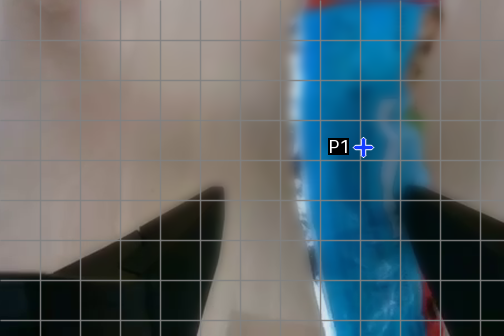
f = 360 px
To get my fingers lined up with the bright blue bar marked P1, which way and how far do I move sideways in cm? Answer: Roughly 1.3 cm to the right.
